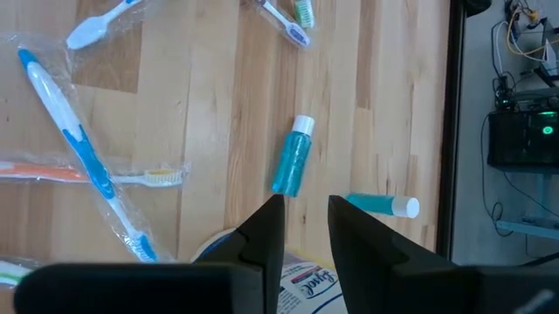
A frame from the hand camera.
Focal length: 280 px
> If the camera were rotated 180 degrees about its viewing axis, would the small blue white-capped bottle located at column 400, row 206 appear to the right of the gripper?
No.
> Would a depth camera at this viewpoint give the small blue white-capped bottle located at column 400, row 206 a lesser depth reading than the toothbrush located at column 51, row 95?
No.
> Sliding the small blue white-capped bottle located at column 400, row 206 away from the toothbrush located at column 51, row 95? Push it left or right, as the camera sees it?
Right.
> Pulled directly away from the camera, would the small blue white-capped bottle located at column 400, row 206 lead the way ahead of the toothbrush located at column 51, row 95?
Yes.
